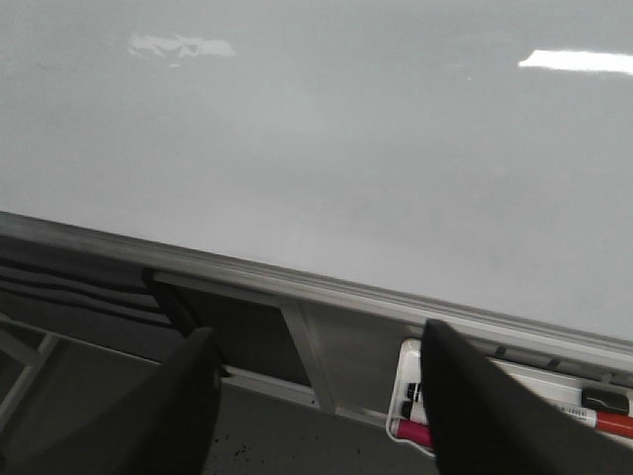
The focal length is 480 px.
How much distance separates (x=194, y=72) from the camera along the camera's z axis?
28.5 cm

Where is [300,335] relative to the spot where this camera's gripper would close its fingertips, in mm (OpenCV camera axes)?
(-21, 74, 354)

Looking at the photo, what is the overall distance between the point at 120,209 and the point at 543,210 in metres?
0.272

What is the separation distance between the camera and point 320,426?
105.5cm

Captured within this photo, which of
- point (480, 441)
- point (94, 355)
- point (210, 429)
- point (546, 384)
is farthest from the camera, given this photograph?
point (94, 355)

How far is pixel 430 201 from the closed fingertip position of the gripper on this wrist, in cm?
16.8

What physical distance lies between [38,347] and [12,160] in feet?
3.202

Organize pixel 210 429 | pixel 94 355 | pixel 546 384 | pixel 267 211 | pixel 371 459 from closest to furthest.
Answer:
pixel 210 429
pixel 267 211
pixel 546 384
pixel 371 459
pixel 94 355

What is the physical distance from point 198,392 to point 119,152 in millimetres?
267

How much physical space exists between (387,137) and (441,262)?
3.12 inches

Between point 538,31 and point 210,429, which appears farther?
point 538,31

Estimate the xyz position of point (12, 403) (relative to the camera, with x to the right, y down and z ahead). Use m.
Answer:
(-0.703, 0.401, 1.113)

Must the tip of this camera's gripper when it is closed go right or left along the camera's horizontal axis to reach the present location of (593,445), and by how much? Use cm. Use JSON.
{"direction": "right", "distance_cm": 3.7}

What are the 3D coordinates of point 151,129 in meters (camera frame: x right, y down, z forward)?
(-0.108, -0.062, 0.310)

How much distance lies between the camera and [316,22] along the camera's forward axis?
0.823 feet

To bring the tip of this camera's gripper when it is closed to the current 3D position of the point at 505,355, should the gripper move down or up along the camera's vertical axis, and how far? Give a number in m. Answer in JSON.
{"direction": "down", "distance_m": 0.075}

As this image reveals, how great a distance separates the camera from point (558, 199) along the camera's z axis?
246mm

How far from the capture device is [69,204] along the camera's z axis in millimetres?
356

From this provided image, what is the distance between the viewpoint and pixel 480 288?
27.9 centimetres

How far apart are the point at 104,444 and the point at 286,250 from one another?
24.4cm

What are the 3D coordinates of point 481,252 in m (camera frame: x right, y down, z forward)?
(0.089, 0.014, 0.270)

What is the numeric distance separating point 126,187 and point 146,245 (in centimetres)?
4.3

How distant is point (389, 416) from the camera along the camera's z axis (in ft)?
1.307

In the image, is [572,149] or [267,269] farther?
[267,269]

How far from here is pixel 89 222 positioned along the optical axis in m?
0.356

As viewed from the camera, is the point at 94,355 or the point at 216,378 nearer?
the point at 216,378

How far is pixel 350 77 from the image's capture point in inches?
10.07
